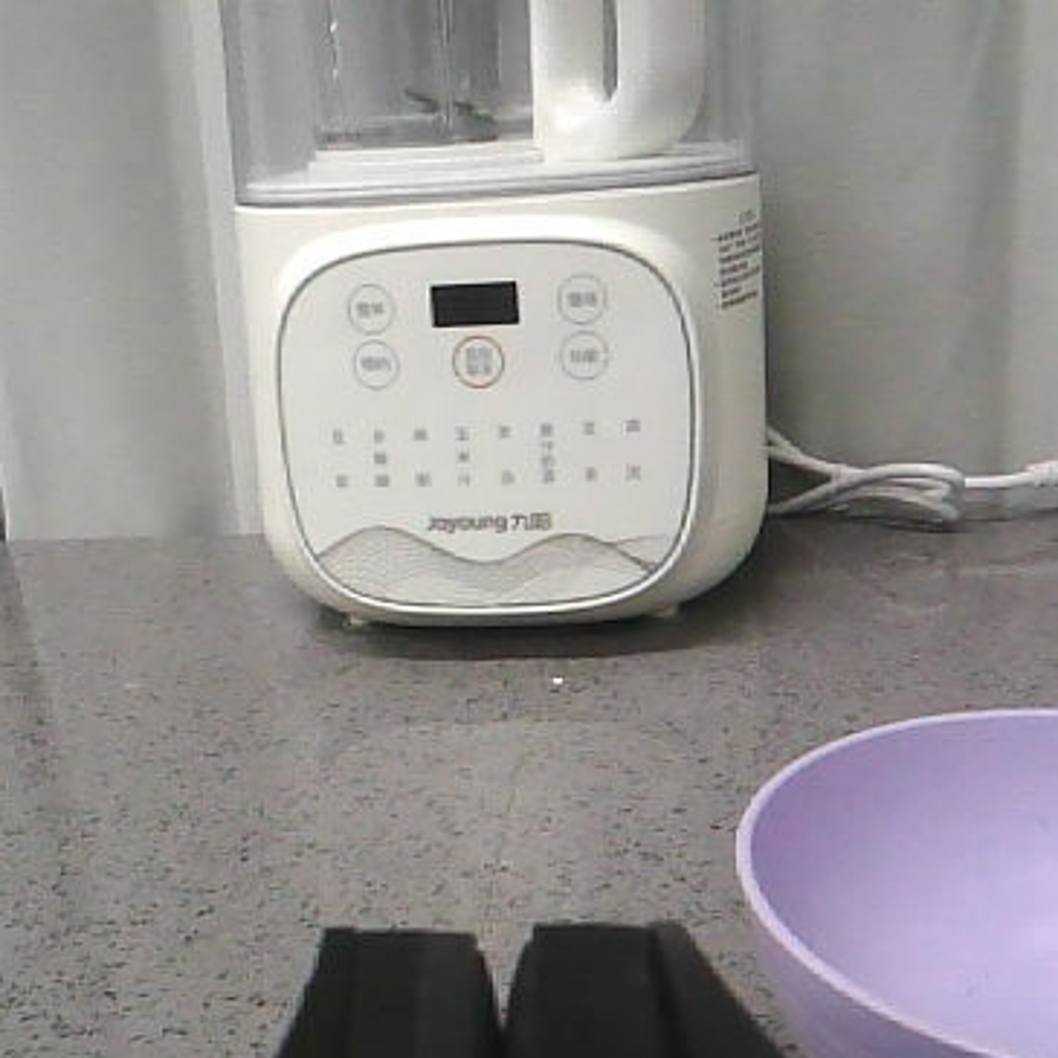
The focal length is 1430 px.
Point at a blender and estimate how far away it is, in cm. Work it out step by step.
Location: (497, 195)
Endpoints: (243, 313), (759, 305)
Size in pixels = sqrt((759 - 243)^2 + (313 - 305)^2) = 516 px
Real size: about 18.8 cm
Distance = focal length * real size / size in pixels = 1430 * 18.8 / 516 = 52.1 cm
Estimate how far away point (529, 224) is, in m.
0.480
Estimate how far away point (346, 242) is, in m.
0.490
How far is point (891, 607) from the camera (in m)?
0.564
